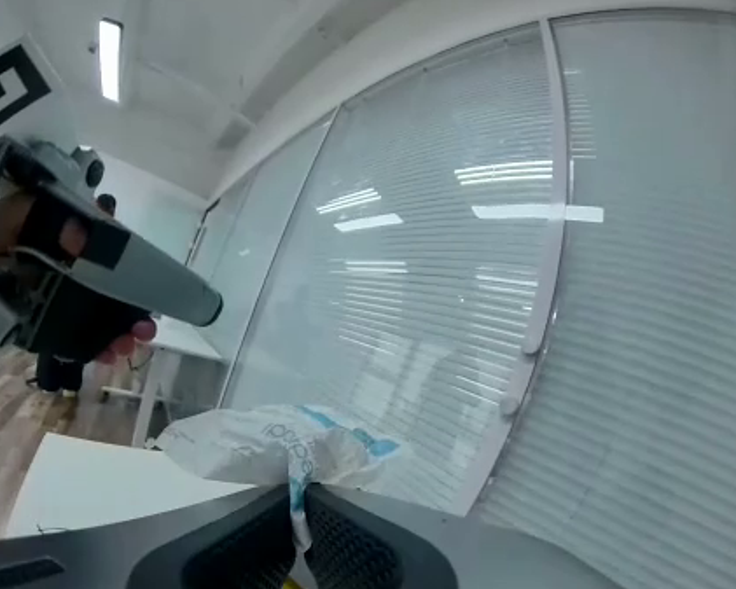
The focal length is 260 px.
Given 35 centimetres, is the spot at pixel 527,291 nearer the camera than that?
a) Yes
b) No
b
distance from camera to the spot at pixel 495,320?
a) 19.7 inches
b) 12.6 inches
a
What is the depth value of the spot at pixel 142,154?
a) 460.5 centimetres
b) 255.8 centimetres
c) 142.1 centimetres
b
